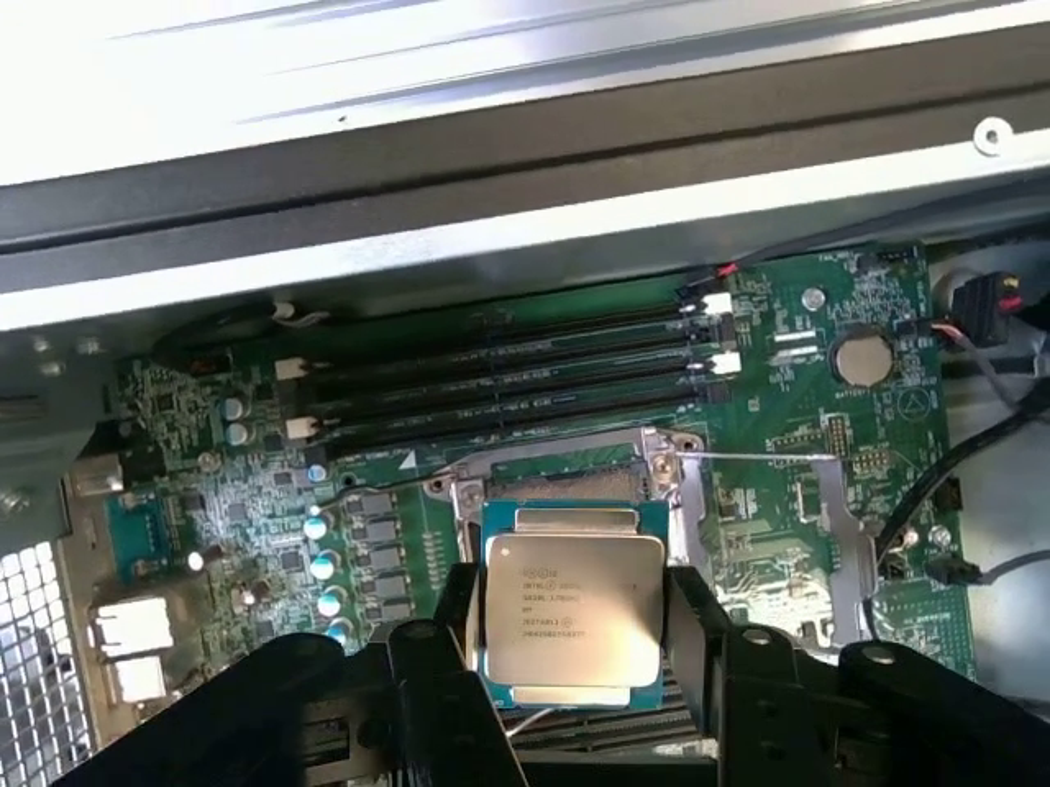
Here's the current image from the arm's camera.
The distance between the lens and the green motherboard at <304, 446> is 0.238 m.
A grasp on the square silver-topped cpu at <575, 599> requires a jaw opening of about 0.038 m.
Taking depth into account, the green motherboard at <304, 446> and the square silver-topped cpu at <575, 599> are 0.138 m apart.
